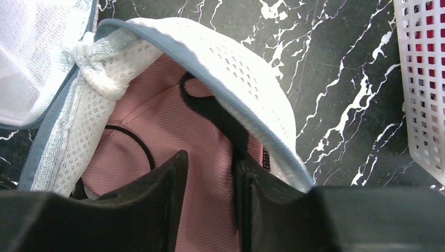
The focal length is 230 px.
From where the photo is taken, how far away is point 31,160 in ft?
0.385

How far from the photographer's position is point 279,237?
0.183 ft

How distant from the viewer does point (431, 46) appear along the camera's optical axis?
182mm

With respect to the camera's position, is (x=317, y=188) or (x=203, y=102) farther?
(x=203, y=102)

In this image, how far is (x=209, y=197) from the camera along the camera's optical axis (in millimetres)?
139

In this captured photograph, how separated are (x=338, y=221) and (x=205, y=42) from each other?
9.0 cm

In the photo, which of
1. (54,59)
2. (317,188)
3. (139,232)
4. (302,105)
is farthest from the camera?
(302,105)

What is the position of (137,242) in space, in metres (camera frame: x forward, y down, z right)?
(0.060, 0.030, -0.023)

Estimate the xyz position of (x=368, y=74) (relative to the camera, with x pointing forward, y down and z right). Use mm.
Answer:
(230, -55, 148)

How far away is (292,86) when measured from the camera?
0.728 feet

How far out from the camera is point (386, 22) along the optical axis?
219 millimetres

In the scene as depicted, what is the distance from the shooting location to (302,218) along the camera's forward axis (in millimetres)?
43

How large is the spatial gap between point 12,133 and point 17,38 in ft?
0.289

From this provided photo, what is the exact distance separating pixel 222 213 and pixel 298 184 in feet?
0.167

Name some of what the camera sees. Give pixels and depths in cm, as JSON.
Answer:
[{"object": "bra", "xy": [170, 128], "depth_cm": 16.3}]

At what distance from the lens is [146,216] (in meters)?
0.064

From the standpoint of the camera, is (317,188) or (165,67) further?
(165,67)

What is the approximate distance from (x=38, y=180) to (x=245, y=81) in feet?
0.383
